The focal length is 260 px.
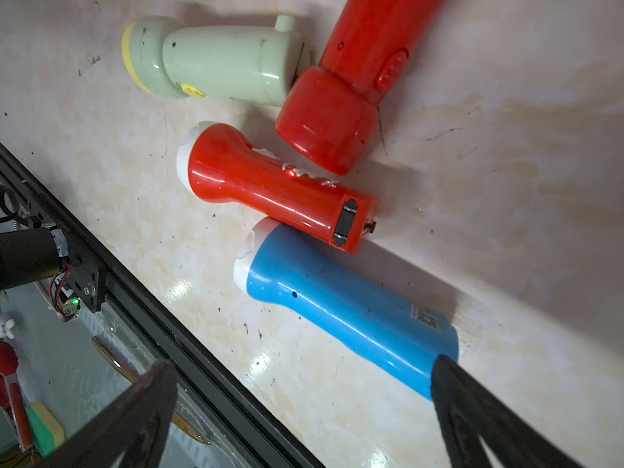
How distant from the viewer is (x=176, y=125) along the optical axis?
0.21 metres

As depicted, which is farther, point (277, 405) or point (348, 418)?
point (277, 405)

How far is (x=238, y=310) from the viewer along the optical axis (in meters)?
0.22

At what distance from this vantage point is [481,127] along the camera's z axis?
12.5cm

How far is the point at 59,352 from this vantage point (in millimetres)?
432

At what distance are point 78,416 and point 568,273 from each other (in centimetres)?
65.4

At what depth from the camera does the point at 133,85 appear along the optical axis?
231 millimetres

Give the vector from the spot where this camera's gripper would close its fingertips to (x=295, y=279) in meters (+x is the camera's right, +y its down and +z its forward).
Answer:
(-0.006, -0.026, 0.042)

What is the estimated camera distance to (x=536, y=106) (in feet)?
0.38

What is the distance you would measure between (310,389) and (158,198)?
0.20 metres

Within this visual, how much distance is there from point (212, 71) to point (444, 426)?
0.19 metres

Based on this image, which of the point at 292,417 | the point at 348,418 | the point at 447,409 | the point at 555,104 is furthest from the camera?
the point at 292,417

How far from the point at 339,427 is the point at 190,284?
0.17 m

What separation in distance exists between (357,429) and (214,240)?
0.17 metres

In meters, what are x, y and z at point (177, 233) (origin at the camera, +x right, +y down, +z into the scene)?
(-0.125, -0.001, 0.239)

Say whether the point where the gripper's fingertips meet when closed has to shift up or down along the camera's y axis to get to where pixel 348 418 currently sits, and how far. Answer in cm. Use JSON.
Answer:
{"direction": "down", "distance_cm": 7.2}

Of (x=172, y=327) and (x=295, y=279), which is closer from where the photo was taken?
(x=295, y=279)

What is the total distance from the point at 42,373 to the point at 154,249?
1.602ft

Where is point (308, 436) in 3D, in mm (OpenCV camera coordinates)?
(-3, 146, 208)

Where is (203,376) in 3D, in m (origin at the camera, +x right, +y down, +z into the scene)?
(-0.106, 0.129, 0.256)

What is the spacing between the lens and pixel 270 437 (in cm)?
22.9

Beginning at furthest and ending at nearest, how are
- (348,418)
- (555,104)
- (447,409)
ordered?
(348,418)
(555,104)
(447,409)

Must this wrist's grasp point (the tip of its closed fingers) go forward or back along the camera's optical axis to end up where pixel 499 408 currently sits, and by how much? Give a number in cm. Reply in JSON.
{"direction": "back", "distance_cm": 2.6}

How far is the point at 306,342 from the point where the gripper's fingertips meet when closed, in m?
0.10

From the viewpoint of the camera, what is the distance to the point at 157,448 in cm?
8.6

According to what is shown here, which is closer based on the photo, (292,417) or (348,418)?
(348,418)

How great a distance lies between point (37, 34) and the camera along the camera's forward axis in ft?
0.97
